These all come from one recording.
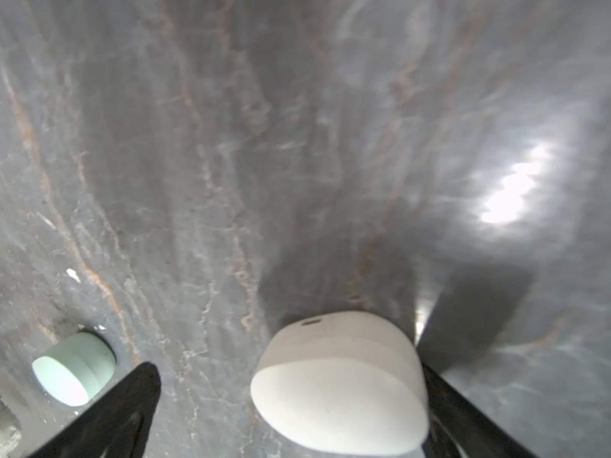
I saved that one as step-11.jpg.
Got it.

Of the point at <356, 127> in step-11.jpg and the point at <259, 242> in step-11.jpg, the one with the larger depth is the point at <259, 242> in step-11.jpg.
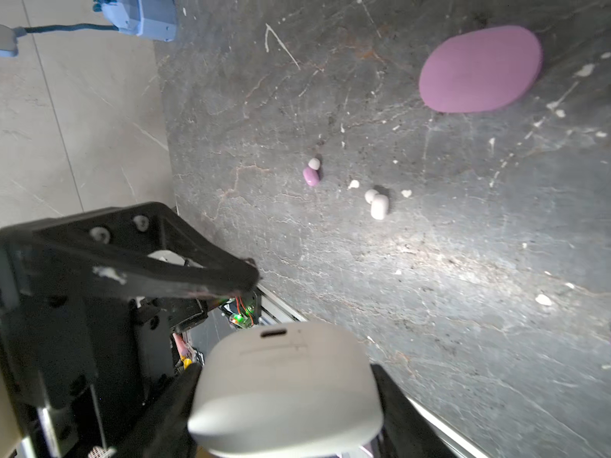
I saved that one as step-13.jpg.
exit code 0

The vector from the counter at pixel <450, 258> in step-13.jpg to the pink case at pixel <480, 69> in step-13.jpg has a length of 12.7 centimeters.
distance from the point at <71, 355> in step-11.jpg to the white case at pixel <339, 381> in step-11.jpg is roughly 17.3 centimeters
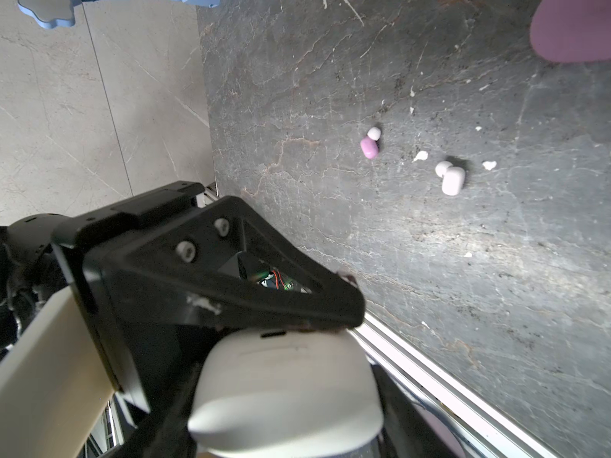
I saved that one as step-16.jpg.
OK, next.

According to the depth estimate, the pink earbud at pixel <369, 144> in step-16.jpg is 26.2 centimeters from the camera.
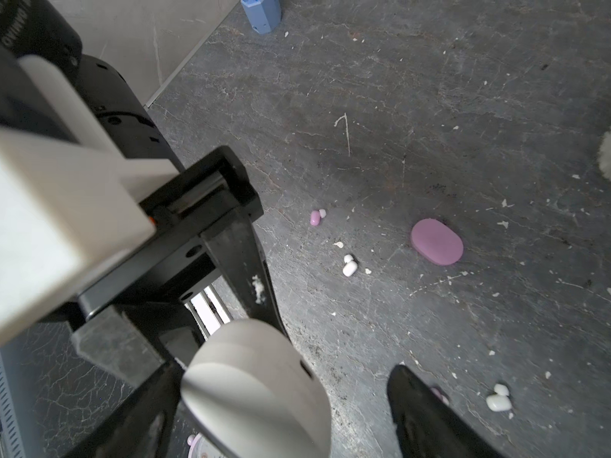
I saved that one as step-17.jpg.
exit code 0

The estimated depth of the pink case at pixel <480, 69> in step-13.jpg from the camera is 15.8 centimeters.
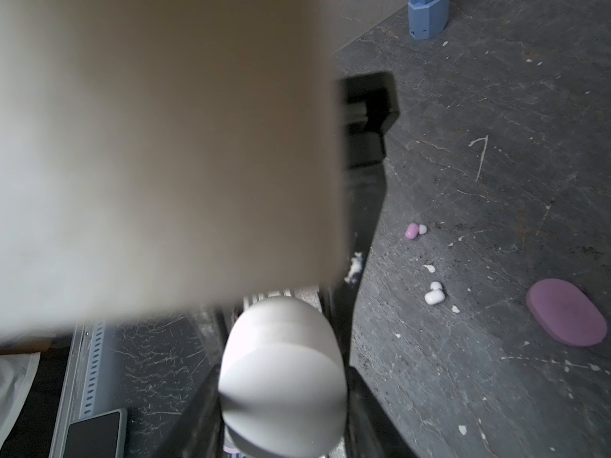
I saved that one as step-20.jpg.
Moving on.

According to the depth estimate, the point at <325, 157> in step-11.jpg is 7.6 centimeters from the camera.
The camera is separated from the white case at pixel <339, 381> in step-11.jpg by 7.7 centimeters.
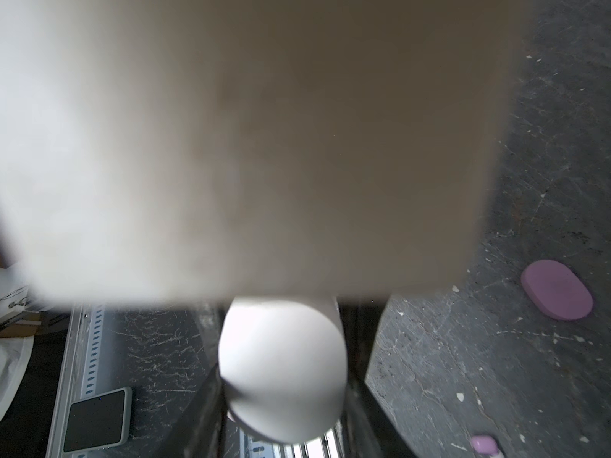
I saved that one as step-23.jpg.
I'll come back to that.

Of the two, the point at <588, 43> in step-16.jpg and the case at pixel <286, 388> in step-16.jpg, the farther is the point at <588, 43> in step-16.jpg.
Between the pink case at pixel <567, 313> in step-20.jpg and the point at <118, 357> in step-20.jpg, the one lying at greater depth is the point at <118, 357> in step-20.jpg.
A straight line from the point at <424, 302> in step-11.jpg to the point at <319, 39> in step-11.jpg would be 7.8 centimeters long.
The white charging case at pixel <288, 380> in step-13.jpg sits 7.0 centimeters from the camera.
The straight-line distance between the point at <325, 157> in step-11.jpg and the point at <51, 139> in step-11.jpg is 12.3 centimeters.
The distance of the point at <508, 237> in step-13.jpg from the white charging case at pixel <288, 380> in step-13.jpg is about 19.2 centimeters.
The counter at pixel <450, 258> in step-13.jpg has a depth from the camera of 22.0 centimeters.
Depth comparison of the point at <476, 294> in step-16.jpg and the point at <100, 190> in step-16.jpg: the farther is the point at <100, 190> in step-16.jpg.
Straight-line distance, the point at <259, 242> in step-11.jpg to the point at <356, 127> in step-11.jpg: 5.0 centimeters.
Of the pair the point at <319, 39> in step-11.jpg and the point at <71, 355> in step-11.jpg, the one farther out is the point at <71, 355> in step-11.jpg.
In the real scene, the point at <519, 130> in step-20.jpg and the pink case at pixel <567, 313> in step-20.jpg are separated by 22.6 centimeters, point to point.
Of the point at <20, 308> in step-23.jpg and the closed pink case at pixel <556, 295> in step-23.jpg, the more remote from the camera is the point at <20, 308> in step-23.jpg.
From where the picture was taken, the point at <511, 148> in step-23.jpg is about 38.0 centimeters away.
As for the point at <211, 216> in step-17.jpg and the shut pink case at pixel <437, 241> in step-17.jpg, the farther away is the shut pink case at pixel <437, 241> in step-17.jpg.
